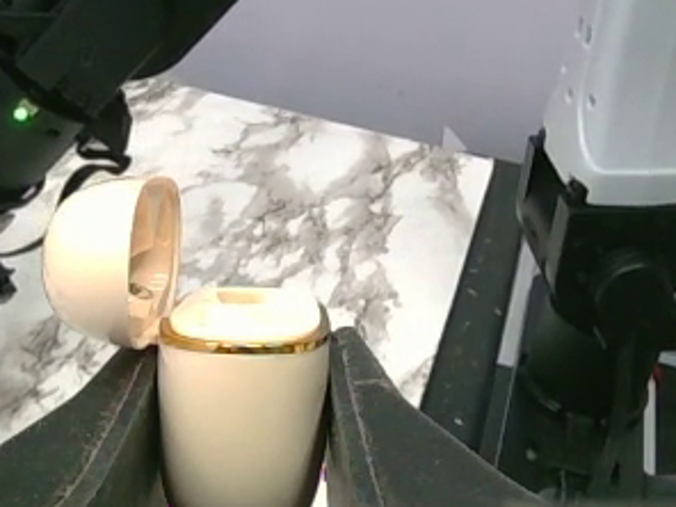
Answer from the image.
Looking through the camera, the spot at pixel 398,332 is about 52.9 centimetres away.
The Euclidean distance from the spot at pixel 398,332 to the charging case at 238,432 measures 43.4 centimetres.
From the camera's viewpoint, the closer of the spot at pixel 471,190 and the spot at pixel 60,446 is the spot at pixel 60,446.
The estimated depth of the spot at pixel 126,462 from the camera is 8.9 centimetres.
